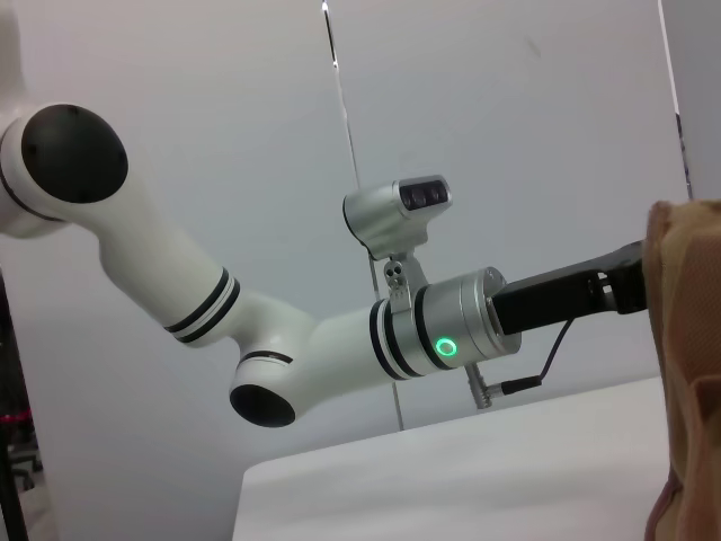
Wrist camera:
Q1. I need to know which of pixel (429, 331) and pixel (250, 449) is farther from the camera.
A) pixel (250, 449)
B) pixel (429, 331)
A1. A) pixel (250, 449)

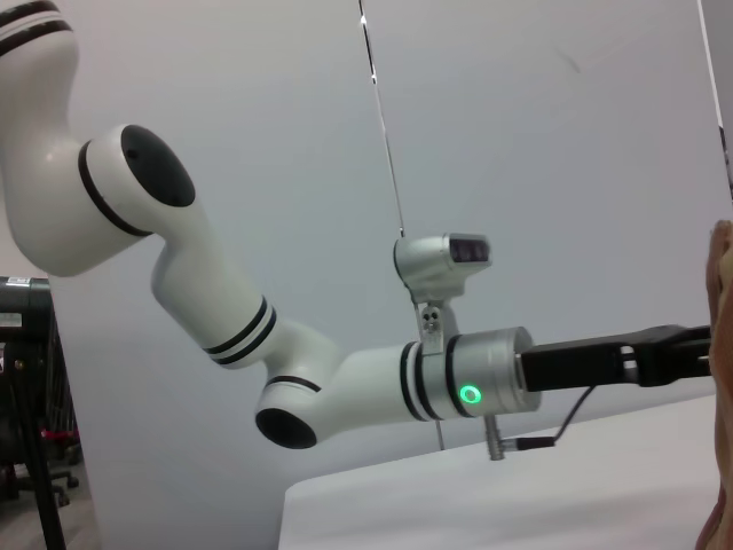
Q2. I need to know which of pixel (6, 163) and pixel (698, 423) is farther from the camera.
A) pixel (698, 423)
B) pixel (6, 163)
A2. A) pixel (698, 423)

